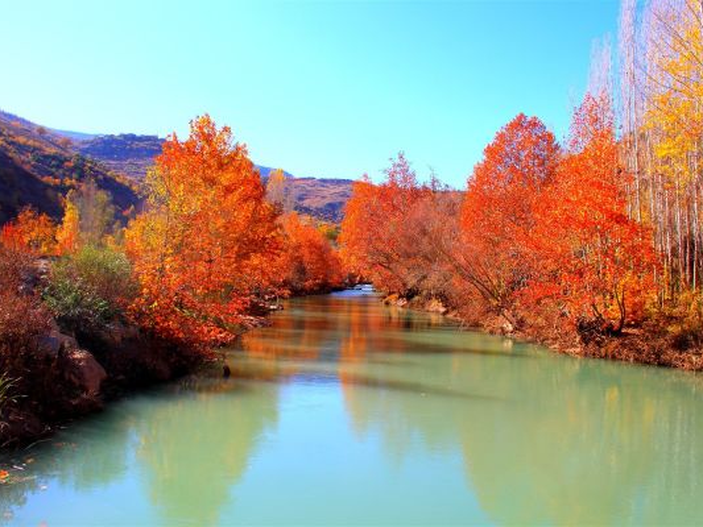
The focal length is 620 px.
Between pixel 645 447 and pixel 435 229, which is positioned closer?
pixel 645 447

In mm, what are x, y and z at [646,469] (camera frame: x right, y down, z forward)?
(4413, 3082, 9163)

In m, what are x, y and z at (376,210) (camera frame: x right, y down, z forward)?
(1.80, -3.82, 44.22)

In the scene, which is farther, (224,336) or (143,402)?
(224,336)

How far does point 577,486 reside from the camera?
27.0 feet

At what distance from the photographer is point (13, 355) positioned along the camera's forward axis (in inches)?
373

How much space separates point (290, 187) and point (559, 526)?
68.6 m

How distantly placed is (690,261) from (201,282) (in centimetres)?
1662

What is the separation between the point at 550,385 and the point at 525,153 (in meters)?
14.3

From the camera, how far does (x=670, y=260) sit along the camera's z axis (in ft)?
66.7

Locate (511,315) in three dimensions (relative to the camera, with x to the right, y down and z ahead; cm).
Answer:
(680, 222, 2622)

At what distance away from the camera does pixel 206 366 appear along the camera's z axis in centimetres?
1556

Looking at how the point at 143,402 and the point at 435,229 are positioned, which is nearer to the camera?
the point at 143,402

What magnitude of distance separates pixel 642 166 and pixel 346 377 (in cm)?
1341

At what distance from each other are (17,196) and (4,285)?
4650 cm

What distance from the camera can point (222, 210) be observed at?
1959 cm

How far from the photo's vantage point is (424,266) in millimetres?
36022

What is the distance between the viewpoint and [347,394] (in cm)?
1354

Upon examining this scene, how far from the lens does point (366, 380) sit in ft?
50.1

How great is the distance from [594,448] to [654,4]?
603 inches

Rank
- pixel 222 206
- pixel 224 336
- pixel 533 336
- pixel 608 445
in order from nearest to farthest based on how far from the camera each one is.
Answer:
pixel 608 445, pixel 224 336, pixel 222 206, pixel 533 336

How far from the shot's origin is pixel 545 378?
16.5m

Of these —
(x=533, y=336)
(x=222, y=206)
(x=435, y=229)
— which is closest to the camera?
(x=222, y=206)
